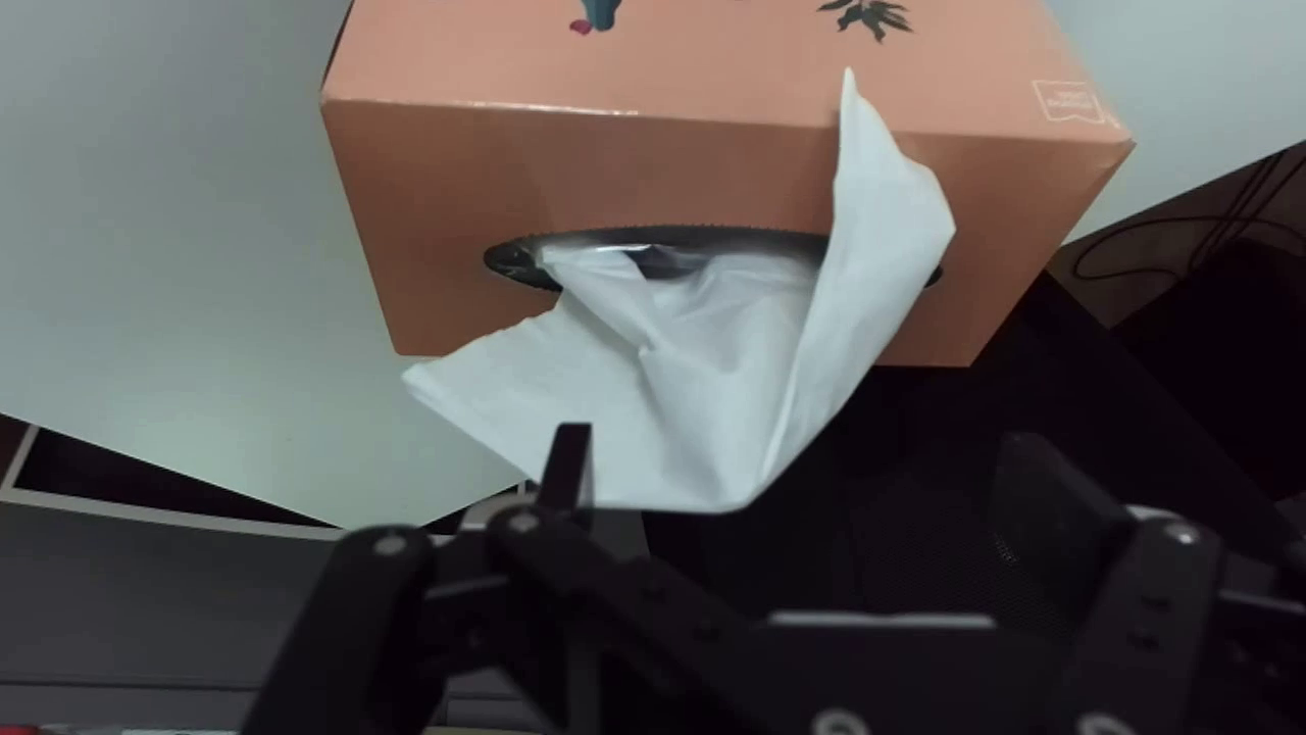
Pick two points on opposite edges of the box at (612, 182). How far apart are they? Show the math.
True span ≈ 23.3 cm
Endpoints: (344, 182), (1105, 182)
Span in pixels = 1105 − 344 = 761 px
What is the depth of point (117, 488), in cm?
106.8
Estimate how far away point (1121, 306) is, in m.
1.715
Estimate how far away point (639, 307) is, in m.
0.223
